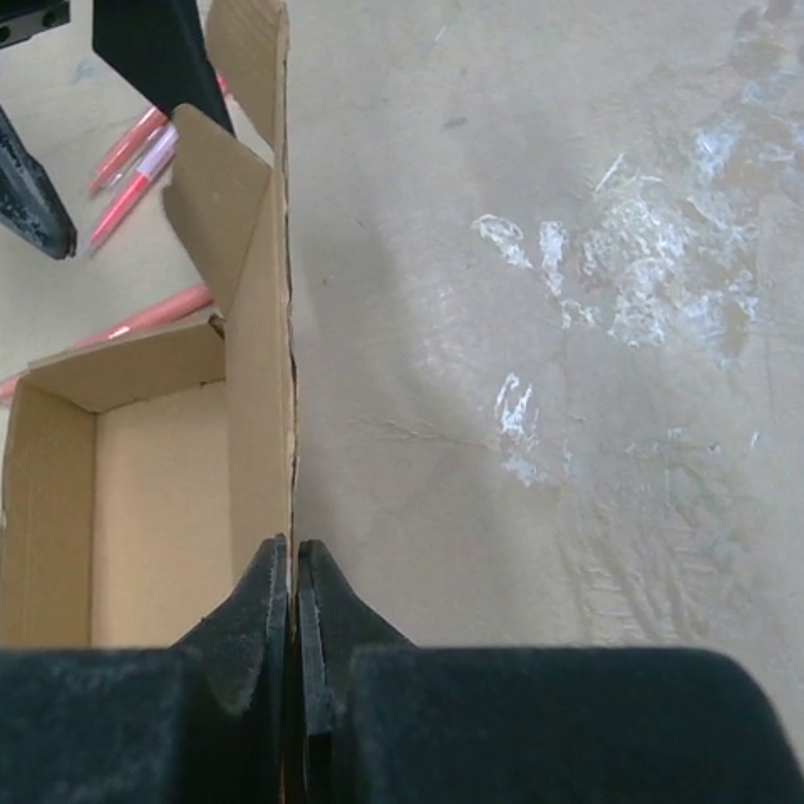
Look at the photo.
Query: From the camera, how far is the box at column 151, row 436 (millimetres)?
Result: about 338 mm
Query: Operator check: the box left or right of TCP?
Result: left
